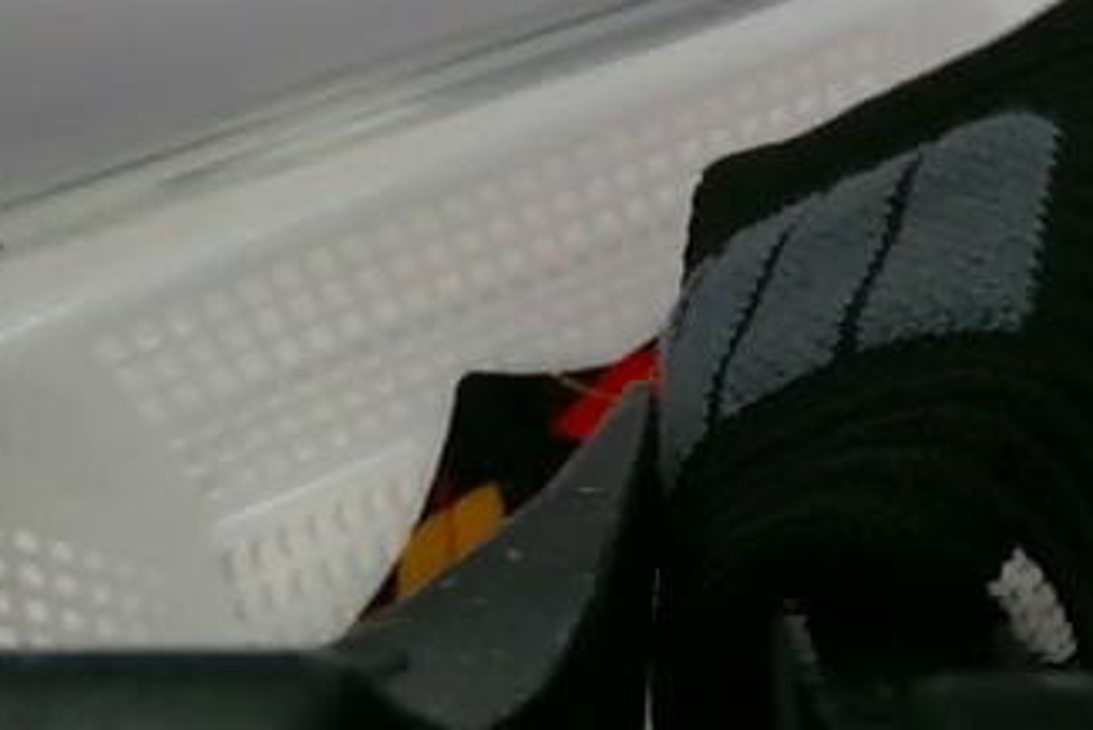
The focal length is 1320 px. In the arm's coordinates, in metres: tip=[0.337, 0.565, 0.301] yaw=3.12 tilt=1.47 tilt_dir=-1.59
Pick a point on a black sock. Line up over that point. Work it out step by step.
Black sock: pixel (1010, 378)
Spot straight below the gripper: (697, 408)
Error right in the picture ≈ 0.023 m
Error up in the picture ≈ -0.024 m, ignoring height (the point only appears above the landing spot because of the viewpoint)
Picture right, in the arm's axes = (cos(yaw), sin(yaw)) = (cos(3.12), sin(3.12)) = (-1.000, 0.022)
Picture up, in the arm's axes = (-sin(yaw), cos(yaw)) = (-0.022, -1.000)
Move = error right × picture right + error up × picture up = 0.023 × (-1.000, 0.022) + (-0.024) × (-0.022, -1.000) = (-0.022, 0.025) m
Goal = tip + move = (0.337, 0.565) + (-0.022, 0.025) = (0.315, 0.590) m
Distance to move = √((-0.022)² + 0.025²) = 0.033 m
Lined up before the move (within 0.02 m)? 0.033 ≥ 0.02, so no
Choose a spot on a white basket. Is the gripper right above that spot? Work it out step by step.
White basket: pixel (186, 455)
Spot straight below the gripper: (697, 408)
Error right in the picture ≈ -0.161 m
Error up in the picture ≈ 0.104 m, ignoring height (the point only appears below the landing spot because of the viewpoint)
Picture right, in the arm's axes = (cos(yaw), sin(yaw)) = (cos(3.12), sin(3.12)) = (-1.000, 0.022)
Picture up, in the arm's axes = (-sin(yaw), cos(yaw)) = (-0.022, -1.000)
Move = error right × picture right + error up × picture up = -0.161 × (-1.000, 0.022) + 0.104 × (-0.022, -1.000) = (0.159, -0.108) m
Goal = tip + move = (0.337, 0.565) + (0.159, -0.108) = (0.496, 0.457) m
Distance to move = √(0.159² + (-0.108)²) = 0.192 m
Lined up (within 0.02 m)? 0.192 ≥ 0.02, so no
